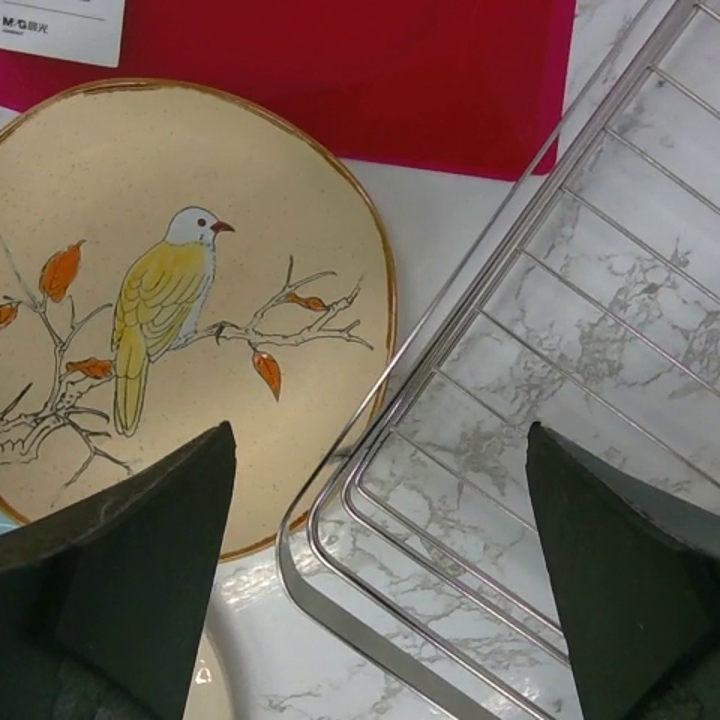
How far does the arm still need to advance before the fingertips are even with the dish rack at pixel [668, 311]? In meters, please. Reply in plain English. Ignoring sideways offset, the dish rack at pixel [668, 311] is ahead of the fingertips along the tool axis by 0.106 meters.
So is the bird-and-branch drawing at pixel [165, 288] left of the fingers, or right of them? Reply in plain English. Aligning the TCP with the bird-and-branch drawing at pixel [165, 288] requires a shift to the left.
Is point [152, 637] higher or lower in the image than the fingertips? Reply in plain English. In the image, point [152, 637] appears lower than the fingertips.
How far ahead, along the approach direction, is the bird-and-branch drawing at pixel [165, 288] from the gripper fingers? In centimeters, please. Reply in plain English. Measured along the approach axis, the fingertips are short of the bird-and-branch drawing at pixel [165, 288] by 10.8 centimeters.
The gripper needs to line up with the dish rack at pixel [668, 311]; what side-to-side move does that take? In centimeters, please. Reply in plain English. The lateral shift required before the jaws line up with the dish rack at pixel [668, 311] is 12.9 centimeters right.
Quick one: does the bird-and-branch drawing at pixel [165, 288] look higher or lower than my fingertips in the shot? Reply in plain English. The bird-and-branch drawing at pixel [165, 288] is higher in the shot.
